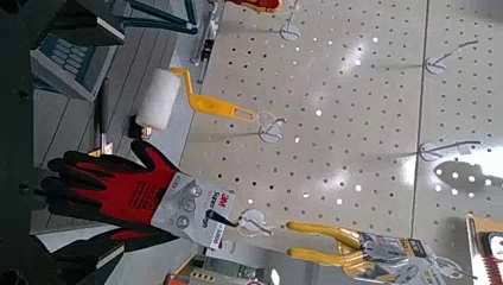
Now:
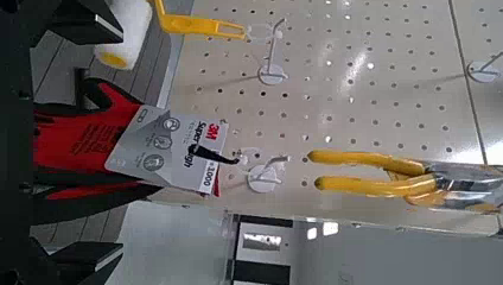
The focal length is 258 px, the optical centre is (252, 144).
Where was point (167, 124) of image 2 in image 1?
[193, 190]
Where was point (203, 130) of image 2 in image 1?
[217, 198]
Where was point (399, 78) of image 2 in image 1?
[367, 150]
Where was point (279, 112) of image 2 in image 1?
[272, 166]
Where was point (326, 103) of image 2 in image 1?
[309, 164]
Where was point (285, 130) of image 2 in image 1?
[274, 182]
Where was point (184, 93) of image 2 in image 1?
[198, 140]
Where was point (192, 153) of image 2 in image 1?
[208, 217]
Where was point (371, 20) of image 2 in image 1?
[357, 92]
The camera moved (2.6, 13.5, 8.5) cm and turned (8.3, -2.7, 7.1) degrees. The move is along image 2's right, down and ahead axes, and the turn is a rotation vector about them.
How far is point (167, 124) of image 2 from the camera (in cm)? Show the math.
Match in image 1: (193, 190)
Lens distortion: small
Corrected for the turn = (193, 190) rotated by (-8.3, 2.7, -7.1) degrees = (212, 236)
Shift in y = 236 - 124 = 112 px
Pixels from centre = 236 - 144 = 92 px
Depth = (focal length · move down - pixels from centre · move ahead) / shift = (258 · 13.5 - 92 · 8.5) / 112 = (3483 - 782) / 112 = 2701 / 112 = 24.1 cm
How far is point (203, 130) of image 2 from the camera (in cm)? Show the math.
Match in image 1: (217, 198)
Lens distortion: small
Corrected for the turn = (217, 198) rotated by (-8.3, 2.7, -7.1) degrees = (238, 241)
Shift in y = 241 - 130 = 111 px
Pixels from centre = 241 - 144 = 97 px
Depth = (focal length · move down - pixels from centre · move ahead) / shift = (258 · 13.5 - 97 · 8.5) / 111 = (3483 - 824.5) / 111 = 2658.5 / 111 = 24.0 cm
